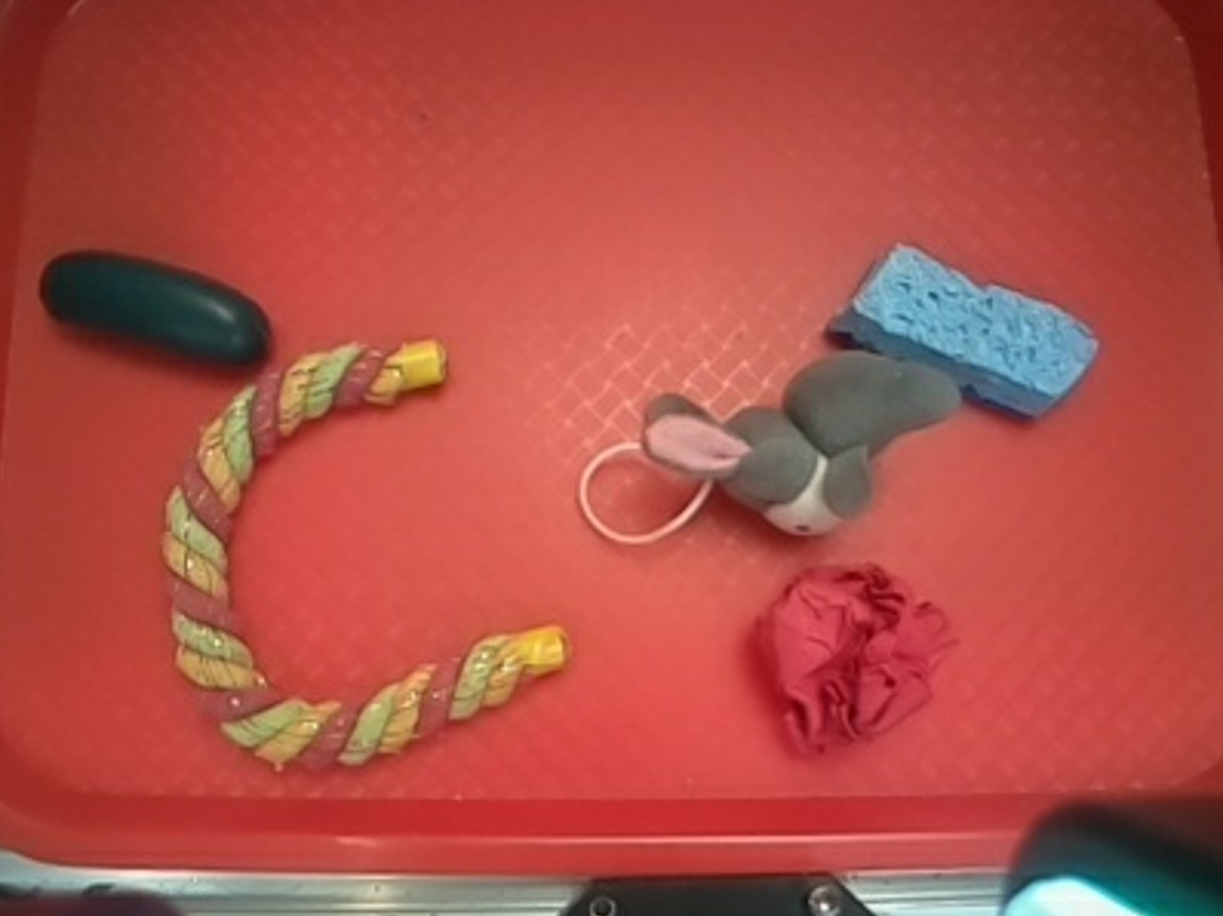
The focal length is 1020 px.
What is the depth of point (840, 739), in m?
0.27
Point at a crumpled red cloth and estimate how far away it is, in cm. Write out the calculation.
Position in the image: (852, 656)
Edges: (770, 672), (948, 627)
Span in pixels = sqrt((948 - 770)**2 + (672 - 627)**2) = 184 px
Physical span ~ 4.7 cm
Depth = focal length * physical span / span in pixels = 1020 * 4.7 / 184 = 26.1 cm
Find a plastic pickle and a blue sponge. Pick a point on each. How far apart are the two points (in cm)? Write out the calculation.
Plastic pickle: at (155, 308), depth ~ 28.5 cm
Blue sponge: at (972, 327), depth ~ 27.9 cm
Difference across the image ~ 23.1 cm
Depth difference = 28.5 - 27.9 = 0.6 cm
Straight-line distance = sqrt(difference across the image**2 + depth difference**2) = sqrt(23.1**2 + 0.6**2) = 23.1 cm
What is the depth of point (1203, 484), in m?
0.29
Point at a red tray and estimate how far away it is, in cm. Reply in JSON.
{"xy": [616, 41], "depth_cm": 30.8}
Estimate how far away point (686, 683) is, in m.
0.29
